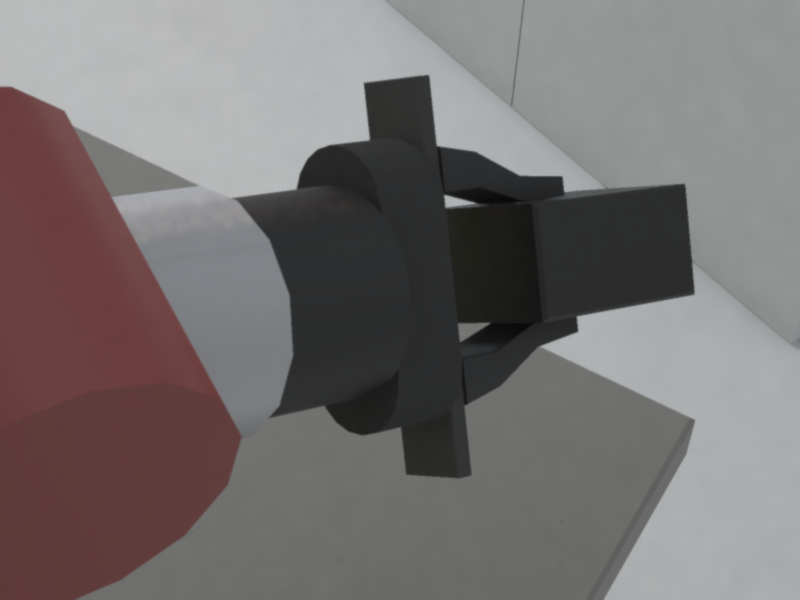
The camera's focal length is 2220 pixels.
Which object has the greater depth, the block seen at (x=570, y=254) or the point at (x=661, y=448)?
A) the point at (x=661, y=448)
B) the block seen at (x=570, y=254)
A) the point at (x=661, y=448)

Which object has the greater depth, the point at (x=187, y=4) or the point at (x=90, y=231)?
A) the point at (x=187, y=4)
B) the point at (x=90, y=231)
A) the point at (x=187, y=4)

Which object has the greater depth, the point at (x=306, y=288) or the point at (x=77, y=373)?
A) the point at (x=306, y=288)
B) the point at (x=77, y=373)
A) the point at (x=306, y=288)

Length of the straight line joining the block seen at (x=570, y=254) and the point at (x=90, y=231)?
A) 4.2 inches
B) 2.5 inches
C) 1.4 inches
D) 7.2 inches
D) 7.2 inches

How far does the point at (x=306, y=288) sit from the point at (x=156, y=417)?
A) 2.1 inches
B) 0.9 inches
C) 3.2 inches
D) 1.4 inches
C) 3.2 inches

i need the depth for the point at (x=156, y=417)
A) 20.7 inches
B) 9.5 inches
C) 45.4 inches
A) 20.7 inches

Where along the depth axis is the point at (x=97, y=290), counting from the camera?
A) 20.8 inches
B) 13.8 inches
C) 9.1 inches
A) 20.8 inches

